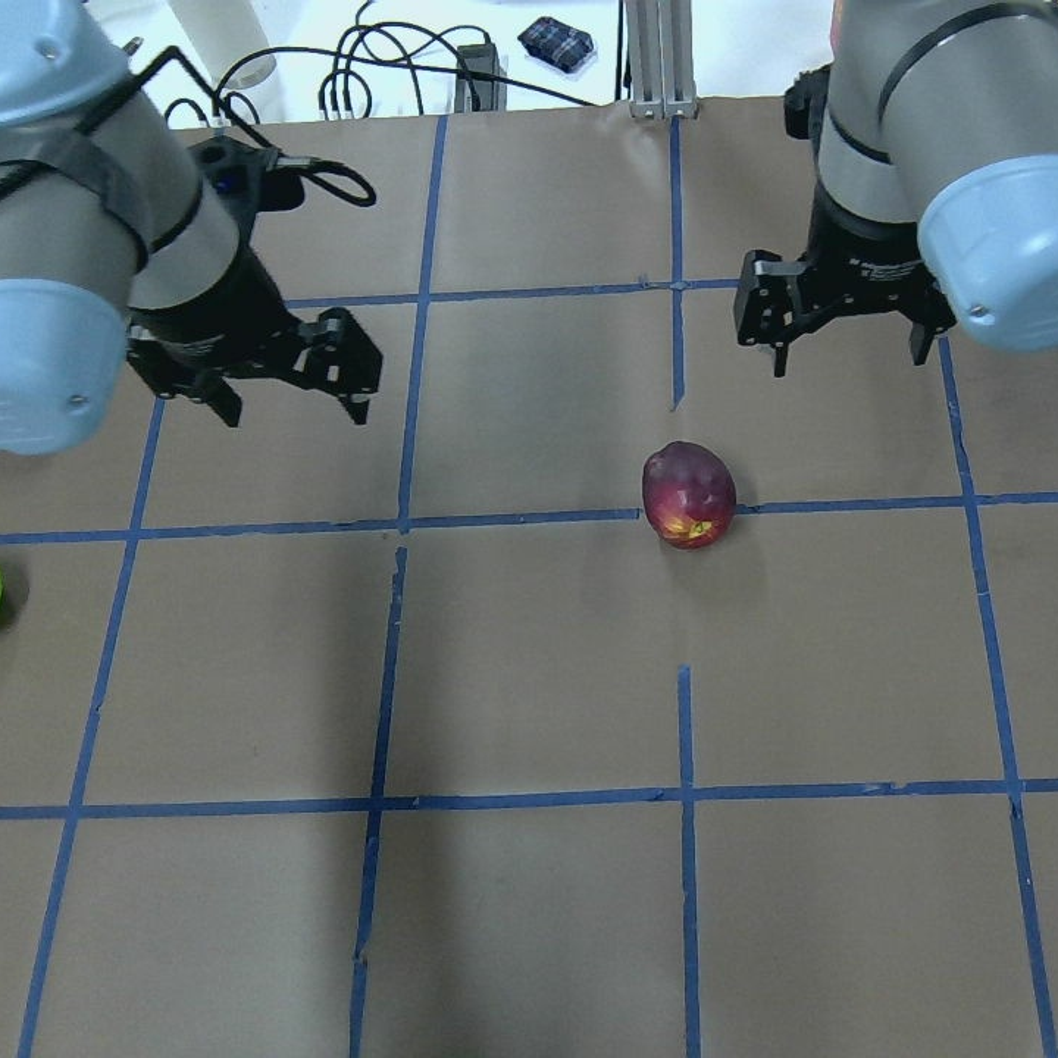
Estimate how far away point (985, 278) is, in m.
0.362
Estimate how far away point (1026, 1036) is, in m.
0.704
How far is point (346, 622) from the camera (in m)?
0.864
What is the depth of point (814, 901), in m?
0.748
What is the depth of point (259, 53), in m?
1.197
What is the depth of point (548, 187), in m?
1.040
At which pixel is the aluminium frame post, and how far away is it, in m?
(661, 80), 1.026 m
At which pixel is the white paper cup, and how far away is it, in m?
(224, 33), 1.168 m
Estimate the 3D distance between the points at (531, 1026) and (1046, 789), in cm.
41.5
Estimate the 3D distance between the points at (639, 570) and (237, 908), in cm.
40.1
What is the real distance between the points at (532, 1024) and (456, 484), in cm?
44.0
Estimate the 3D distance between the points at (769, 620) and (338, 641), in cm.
35.9
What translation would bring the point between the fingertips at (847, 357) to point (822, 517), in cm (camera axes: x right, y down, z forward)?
1.4, 10.4, 19.0
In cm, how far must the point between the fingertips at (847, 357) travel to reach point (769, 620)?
24.8
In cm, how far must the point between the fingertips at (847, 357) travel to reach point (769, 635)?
25.3
